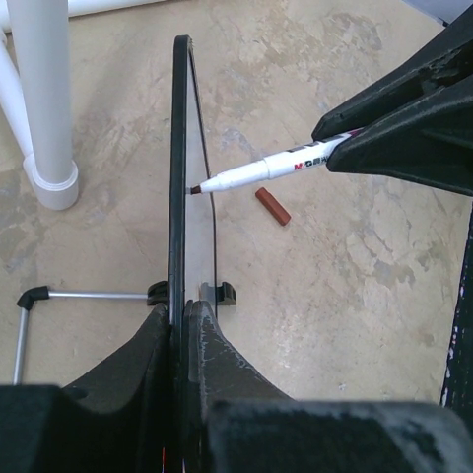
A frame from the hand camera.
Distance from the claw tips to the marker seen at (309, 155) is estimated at 8cm.
